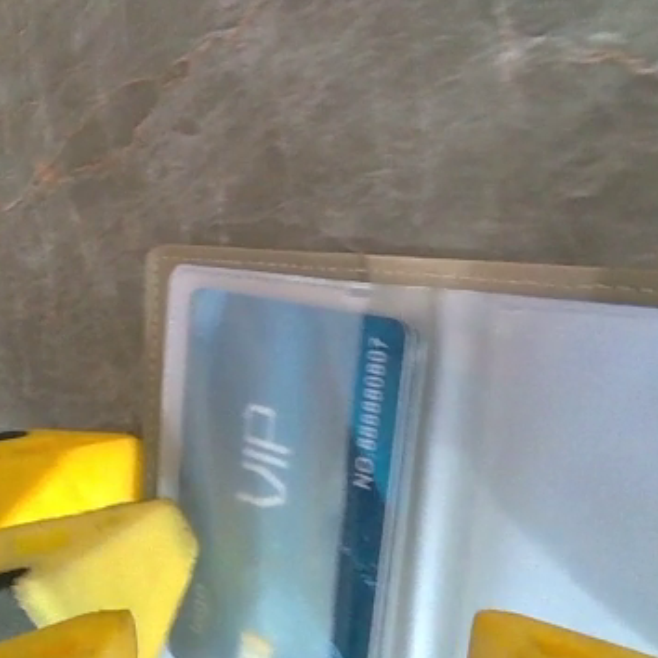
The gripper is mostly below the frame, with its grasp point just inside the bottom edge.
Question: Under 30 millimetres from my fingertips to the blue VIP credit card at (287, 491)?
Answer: No

